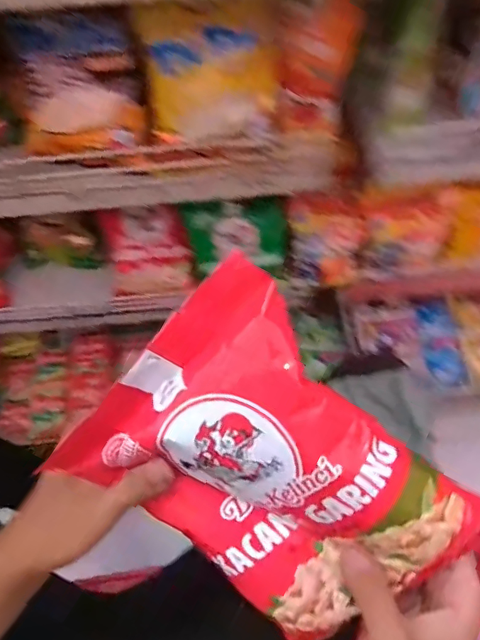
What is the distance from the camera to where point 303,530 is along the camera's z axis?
0.272 meters

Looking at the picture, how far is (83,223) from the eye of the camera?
710mm

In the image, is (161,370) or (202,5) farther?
(202,5)

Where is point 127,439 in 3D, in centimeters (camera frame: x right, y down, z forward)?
(-6.0, 6.4, 26.7)

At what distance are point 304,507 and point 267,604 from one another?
7.5cm

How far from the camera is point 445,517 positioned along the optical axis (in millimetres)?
257

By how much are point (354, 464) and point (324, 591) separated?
0.295 ft

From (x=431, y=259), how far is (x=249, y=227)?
25.4 centimetres

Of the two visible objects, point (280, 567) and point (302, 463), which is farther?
point (280, 567)

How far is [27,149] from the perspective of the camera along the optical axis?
470 mm

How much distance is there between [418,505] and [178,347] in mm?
147

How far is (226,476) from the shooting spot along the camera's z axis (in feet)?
0.847

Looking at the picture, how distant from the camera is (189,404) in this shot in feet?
0.808

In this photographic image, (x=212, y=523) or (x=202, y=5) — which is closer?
(x=212, y=523)

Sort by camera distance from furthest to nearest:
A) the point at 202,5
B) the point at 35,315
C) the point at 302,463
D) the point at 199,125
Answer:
the point at 35,315 → the point at 199,125 → the point at 202,5 → the point at 302,463

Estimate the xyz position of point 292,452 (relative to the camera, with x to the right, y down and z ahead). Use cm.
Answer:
(2.6, 6.4, 24.0)

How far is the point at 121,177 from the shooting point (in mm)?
480

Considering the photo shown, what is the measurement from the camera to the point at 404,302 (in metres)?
0.854

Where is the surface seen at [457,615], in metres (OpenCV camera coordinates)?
(0.119, 0.162, 0.269)

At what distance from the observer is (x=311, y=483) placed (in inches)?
9.65

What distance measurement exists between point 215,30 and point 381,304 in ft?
1.723

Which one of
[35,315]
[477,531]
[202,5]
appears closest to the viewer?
[477,531]

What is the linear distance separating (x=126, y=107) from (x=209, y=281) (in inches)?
11.05
